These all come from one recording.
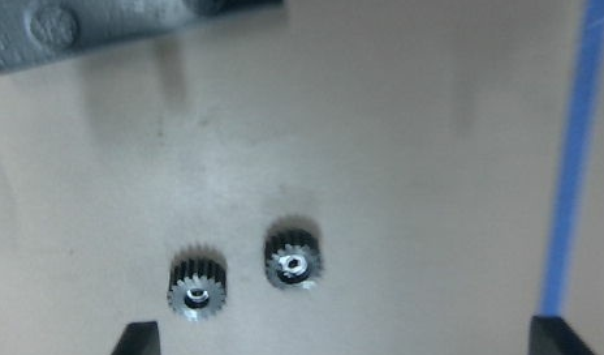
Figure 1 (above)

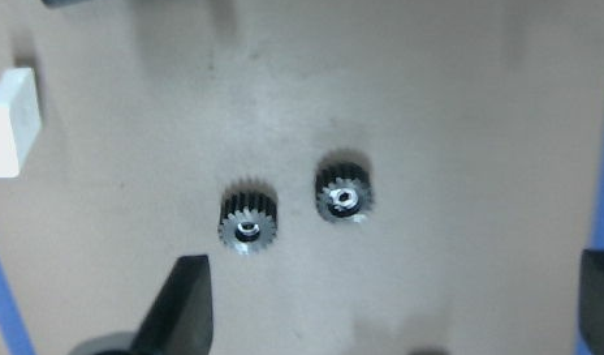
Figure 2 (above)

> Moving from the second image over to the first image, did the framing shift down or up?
up
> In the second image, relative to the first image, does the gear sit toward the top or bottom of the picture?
top
